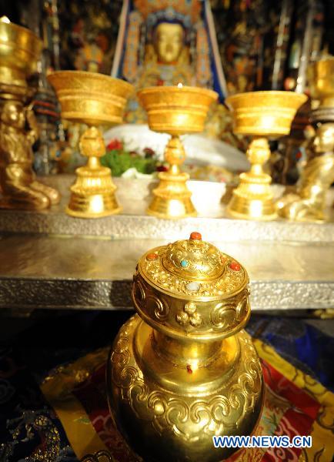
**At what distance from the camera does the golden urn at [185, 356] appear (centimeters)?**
around 44.9 cm

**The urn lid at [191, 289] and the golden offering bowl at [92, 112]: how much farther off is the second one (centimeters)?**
around 33.1 cm

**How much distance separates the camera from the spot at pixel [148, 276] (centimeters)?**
around 42.9 cm

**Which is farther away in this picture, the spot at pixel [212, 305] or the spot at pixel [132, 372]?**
the spot at pixel [132, 372]

